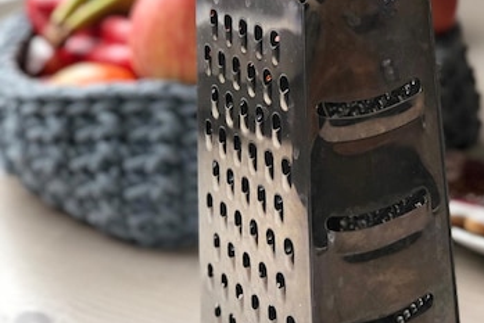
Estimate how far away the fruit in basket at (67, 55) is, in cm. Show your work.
Endpoints: (44, 75), (90, 31)
Real size ≈ 5.5 cm
Apparent size = √((90 − 44)² + (75 − 31)²) = 64 px
Focal length ≈ 1150 px
Distance = focal length × real size / apparent size = 1150 × 5.5 / 64 = 98.8 cm
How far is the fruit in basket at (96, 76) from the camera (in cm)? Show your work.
Endpoints: (46, 81), (132, 72)
Real size ≈ 7.0 cm
Apparent size = √((132 − 46)² + (81 − 72)²) = 86 px
Distance = focal length × real size / apparent size = 1150 × 7.0 / 86 = 93.6 cm
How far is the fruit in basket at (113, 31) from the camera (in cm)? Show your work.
Endpoints: (99, 29), (130, 29)
Real size ≈ 2.8 cm
Apparent size = 130 − 99 = 31 px
Distance = focal length × real size / apparent size = 1150 × 2.8 / 31 = 103.9 cm
